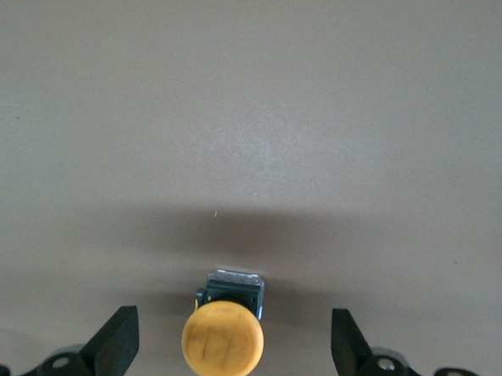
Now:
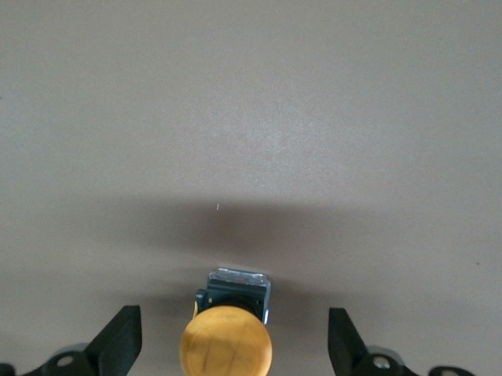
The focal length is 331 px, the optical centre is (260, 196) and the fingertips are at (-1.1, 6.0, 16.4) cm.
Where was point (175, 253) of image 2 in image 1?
[177, 256]
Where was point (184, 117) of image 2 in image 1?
[184, 133]
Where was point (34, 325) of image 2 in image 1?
[48, 324]
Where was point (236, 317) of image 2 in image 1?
[231, 310]
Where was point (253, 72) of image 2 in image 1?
[245, 91]
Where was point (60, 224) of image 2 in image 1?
[72, 231]
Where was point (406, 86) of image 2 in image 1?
[385, 101]
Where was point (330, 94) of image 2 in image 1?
[316, 109]
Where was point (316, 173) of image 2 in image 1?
[304, 182]
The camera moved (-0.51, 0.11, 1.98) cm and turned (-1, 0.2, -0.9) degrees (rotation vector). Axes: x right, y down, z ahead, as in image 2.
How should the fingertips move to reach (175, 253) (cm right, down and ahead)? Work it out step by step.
Match in image 1: (177, 256)
Lens distortion: small
Without the rotation = (177, 256) rotated by (1, -0.2, 0.9) degrees = (175, 249)
Shift in y = 249 − 253 = -4 px, too small to triangulate
Estimated depth ≈ 21.0 cm
Right of the camera = (x − centre x) × depth ÷ focal length = (175 − 260) × 21.0 ÷ 331 = -5.4 cm
Down from the camera = (y − centre y) × depth ÷ focal length = (253 − 196) × 21.0 ÷ 331 = 3.6 cm
Offset = (right, down, depth) − fingertips = (-5.4, 3.6, 21.0) − (-1.1, 6.0, 16.4) = (-4.3, -2.4, 4.6) cm
Between the fingers? no
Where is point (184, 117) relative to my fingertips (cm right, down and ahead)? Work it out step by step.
Match in image 1: (184, 133)
Lens distortion: small
Without the rotation = (184, 133) rotated by (1, -0.2, 0.9) degrees = (184, 126)
Shift in y = 126 − 117 = 9 px, too small to triangulate
Estimated depth ≈ 20.6 cm
Right of the camera = (x − centre x) × depth ÷ focal length = (184 − 260) × 20.6 ÷ 331 = -4.7 cm
Down from the camera = (y − centre y) × depth ÷ focal length = (117 − 196) × 20.6 ÷ 331 = -4.9 cm
Offset = (right, down, depth) − fingertips = (-4.7, -4.9, 20.6) − (-1.1, 6.0, 16.4) = (-3.6, -10.9, 4.2) cm
Between the fingers? no
